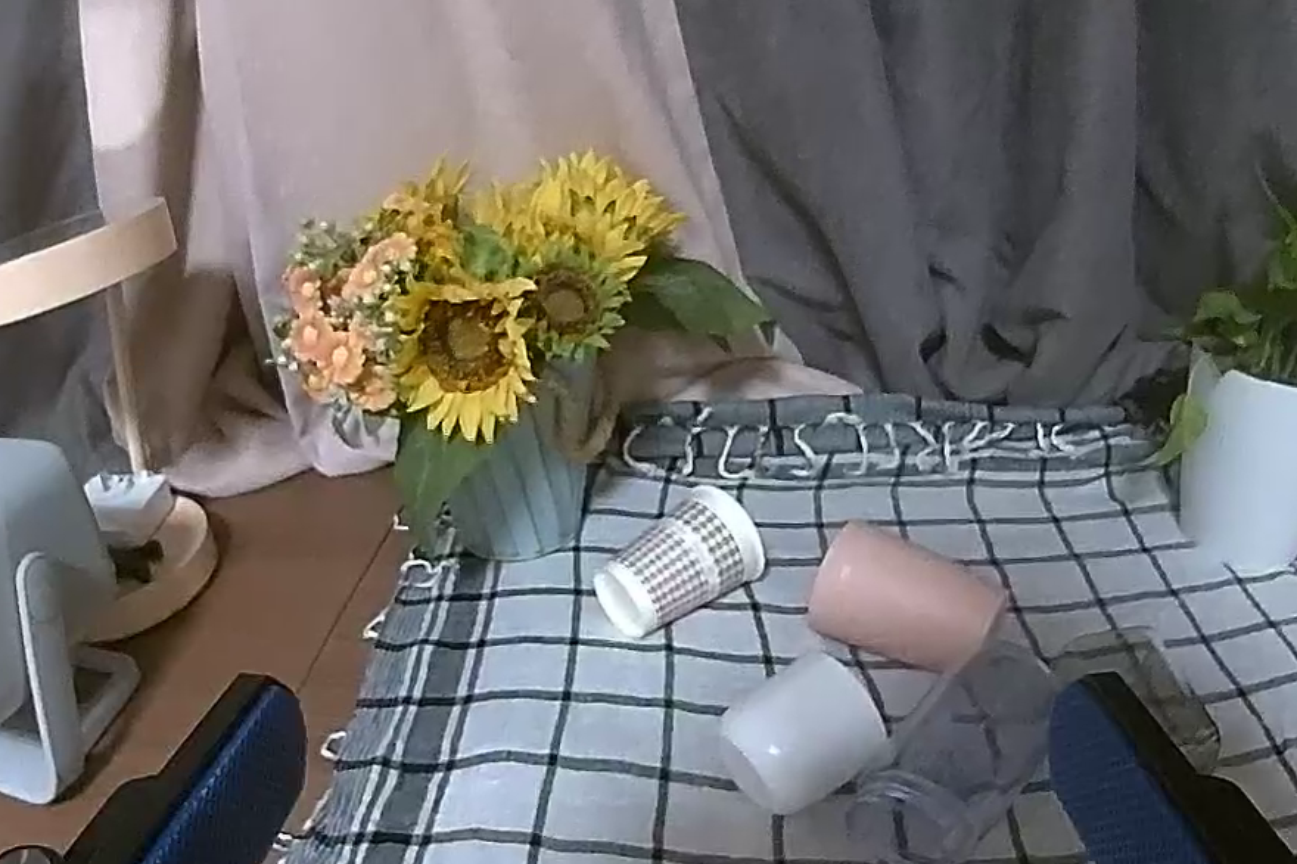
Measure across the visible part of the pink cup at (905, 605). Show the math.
Physical span ≈ 6.6 cm
Edge pixels: (885, 655), (927, 551)
Span in the image = √((927 − 885)² + (655 − 551)²) = 112 px
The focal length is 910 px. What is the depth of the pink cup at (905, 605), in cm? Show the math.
Depth = focal length × physical span ÷ span in the image = 910 × 6.6 ÷ 112 = 53.6 cm
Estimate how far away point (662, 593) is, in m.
0.552
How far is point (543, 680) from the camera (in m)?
0.530
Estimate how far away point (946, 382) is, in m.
0.744
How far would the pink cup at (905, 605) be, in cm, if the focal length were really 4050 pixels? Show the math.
Depth = focal length × physical span ÷ span in the image = 4050 × 6.6 ÷ 112 = 238.7 cm
